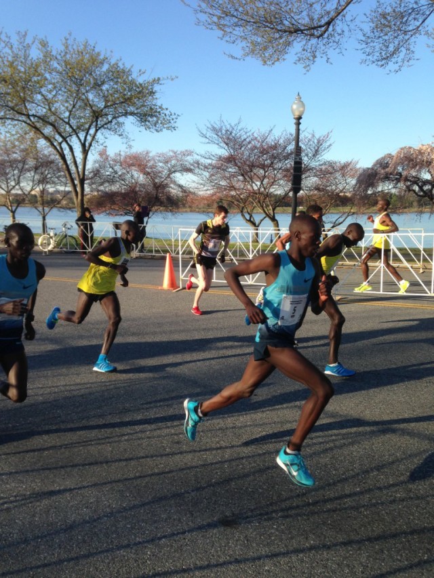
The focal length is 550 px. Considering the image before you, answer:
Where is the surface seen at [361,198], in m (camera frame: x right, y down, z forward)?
(6.64, -4.14, 25.34)

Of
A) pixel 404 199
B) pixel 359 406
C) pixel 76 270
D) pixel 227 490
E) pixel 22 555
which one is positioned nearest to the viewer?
pixel 22 555

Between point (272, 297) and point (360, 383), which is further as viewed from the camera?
point (360, 383)

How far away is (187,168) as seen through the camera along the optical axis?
29.8 meters

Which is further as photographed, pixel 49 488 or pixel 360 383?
pixel 360 383

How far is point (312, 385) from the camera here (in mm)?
3758

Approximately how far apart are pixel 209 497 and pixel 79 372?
3254 millimetres

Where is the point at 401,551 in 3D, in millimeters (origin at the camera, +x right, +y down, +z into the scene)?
(970, 1382, 2908)

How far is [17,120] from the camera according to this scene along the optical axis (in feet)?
82.2

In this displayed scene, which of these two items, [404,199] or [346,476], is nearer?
[346,476]

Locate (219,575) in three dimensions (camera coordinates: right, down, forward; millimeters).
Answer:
(12, 1392, 2680)

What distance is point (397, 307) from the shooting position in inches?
433

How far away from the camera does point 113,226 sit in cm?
2314

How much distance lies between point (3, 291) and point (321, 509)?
2.91m

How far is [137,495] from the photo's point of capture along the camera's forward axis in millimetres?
3502

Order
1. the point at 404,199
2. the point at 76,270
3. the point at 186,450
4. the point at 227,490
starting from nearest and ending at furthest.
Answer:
the point at 227,490, the point at 186,450, the point at 76,270, the point at 404,199

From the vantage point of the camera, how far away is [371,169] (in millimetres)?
24531

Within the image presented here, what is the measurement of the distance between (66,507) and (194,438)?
1267 mm

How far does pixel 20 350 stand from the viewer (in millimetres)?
4484

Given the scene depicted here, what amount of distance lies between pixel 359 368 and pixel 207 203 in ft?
81.9

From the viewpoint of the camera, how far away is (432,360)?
6.96 m

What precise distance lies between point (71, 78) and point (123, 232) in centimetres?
2028

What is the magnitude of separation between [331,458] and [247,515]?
1078 mm
